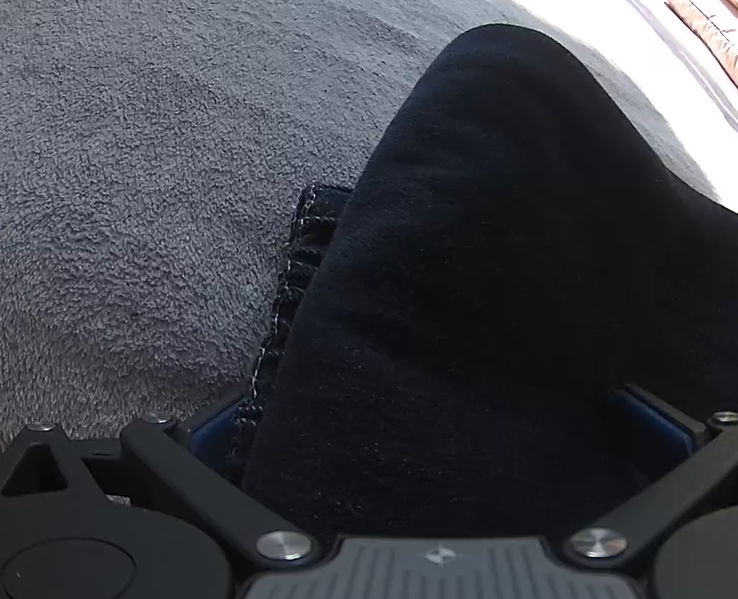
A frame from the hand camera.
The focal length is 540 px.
Camera-to-point (51, 89) range? Round it. Reply in plain English.
Estimated at 0.17 m.
Checking: how far is point (160, 271) from my camera right now? Round it. Reply in plain English.
About 0.16 m.
How much extra distance from the camera does point (696, 33) have compared with point (109, 230)? Round it. Reply in plain English.
Something like 0.79 m.
Which is further off, point (159, 453) or point (150, 162)? Reply in plain English.
That would be point (150, 162).
Give me the range from the camera to point (284, 244). Round it. Reply in plain English.
I'd say 0.18 m.
Give me the direct distance from point (284, 244) to point (160, 271). Round it. Reply in plain English.
It's about 0.05 m.
